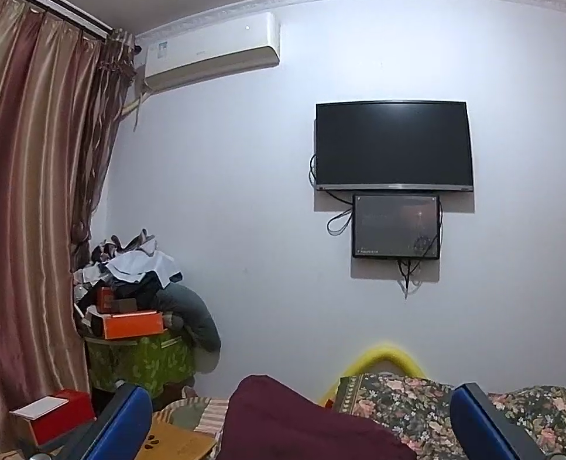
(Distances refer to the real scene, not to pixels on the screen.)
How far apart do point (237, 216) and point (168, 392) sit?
0.895m

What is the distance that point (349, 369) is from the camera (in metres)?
1.520

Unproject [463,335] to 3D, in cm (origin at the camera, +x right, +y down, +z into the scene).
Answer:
(79.6, 44.0, 139.0)

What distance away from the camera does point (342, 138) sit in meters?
1.549

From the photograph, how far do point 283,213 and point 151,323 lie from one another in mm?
760

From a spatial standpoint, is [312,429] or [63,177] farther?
[63,177]

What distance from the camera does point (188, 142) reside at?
185.1 cm

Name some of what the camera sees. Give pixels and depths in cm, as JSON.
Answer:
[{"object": "television", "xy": [393, 144], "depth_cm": 148.1}]

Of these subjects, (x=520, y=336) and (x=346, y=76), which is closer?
(x=520, y=336)

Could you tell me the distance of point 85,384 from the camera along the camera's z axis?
52.73 inches

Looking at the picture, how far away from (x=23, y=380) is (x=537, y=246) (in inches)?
89.56

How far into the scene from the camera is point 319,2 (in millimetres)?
1717

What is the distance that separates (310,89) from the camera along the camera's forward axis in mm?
1685

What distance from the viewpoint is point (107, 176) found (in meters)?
1.985

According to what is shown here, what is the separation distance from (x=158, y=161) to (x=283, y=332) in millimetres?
1134

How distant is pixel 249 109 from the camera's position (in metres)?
1.769

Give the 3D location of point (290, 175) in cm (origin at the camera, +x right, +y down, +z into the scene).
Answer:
(3.1, -25.4, 167.3)

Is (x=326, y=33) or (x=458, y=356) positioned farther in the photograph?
(x=326, y=33)
